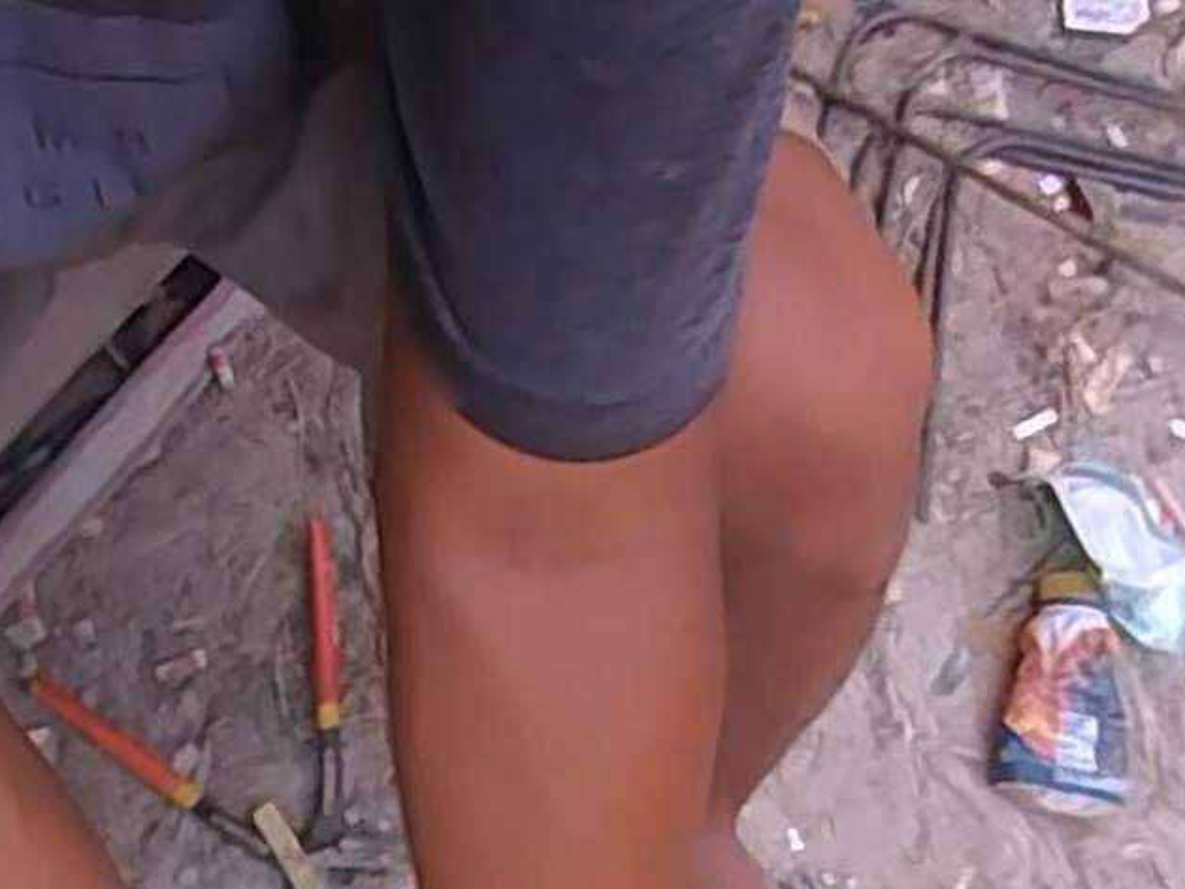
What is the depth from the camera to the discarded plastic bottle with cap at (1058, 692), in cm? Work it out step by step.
Edge pixels: (1062, 567), (1062, 813)
Actual span across the line of sight: about 14.3 cm
Span in the image = 813 - 567 = 246 px
Focal length: about 1440 px
Distance from the camera = focal length * actual span / span in the image = 1440 * 14.3 / 246 = 83.7 cm
